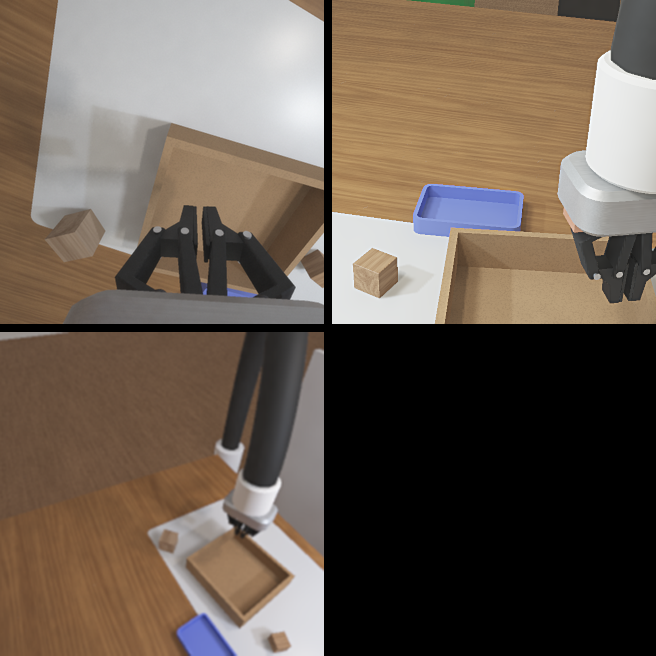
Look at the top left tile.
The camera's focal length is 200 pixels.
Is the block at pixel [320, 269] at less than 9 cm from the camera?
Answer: nope
